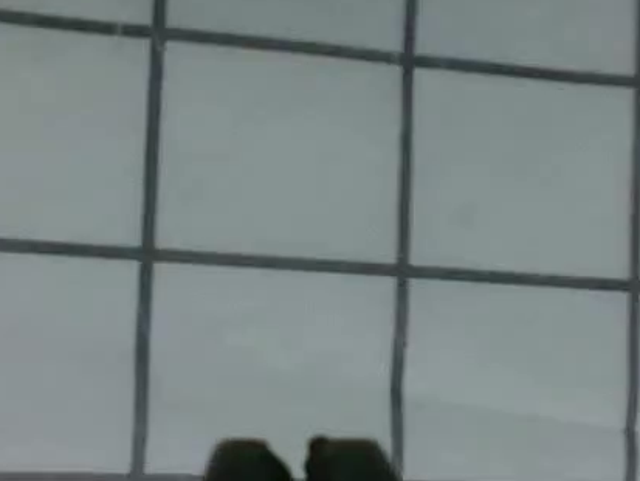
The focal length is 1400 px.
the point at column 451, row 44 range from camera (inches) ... 10.4
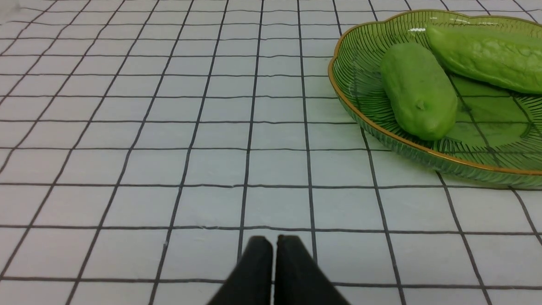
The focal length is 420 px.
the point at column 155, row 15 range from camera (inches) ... 21.0
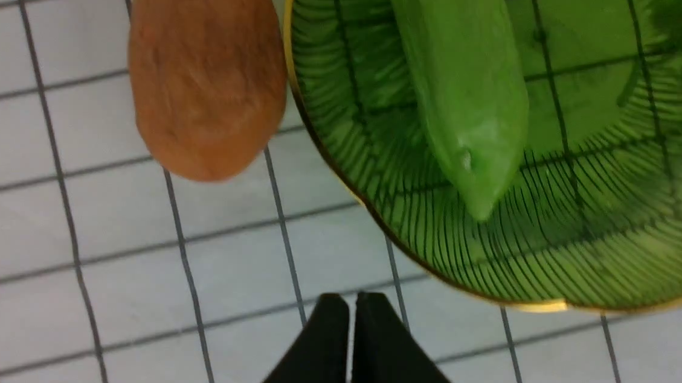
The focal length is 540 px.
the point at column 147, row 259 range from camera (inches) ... 10.0
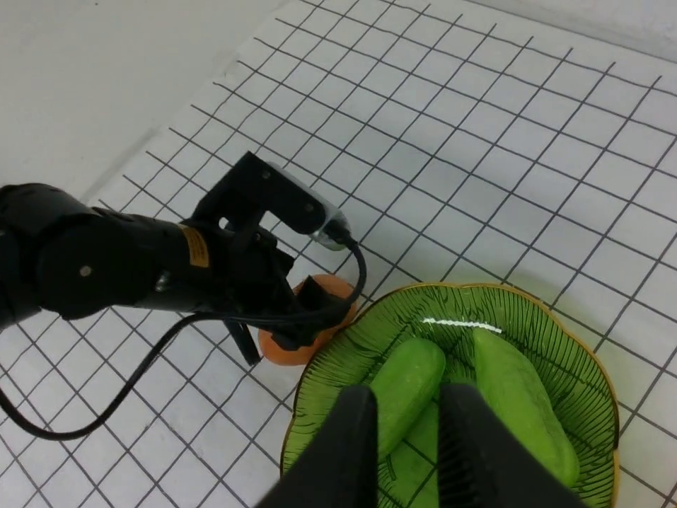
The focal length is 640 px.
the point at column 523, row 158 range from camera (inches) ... 23.9
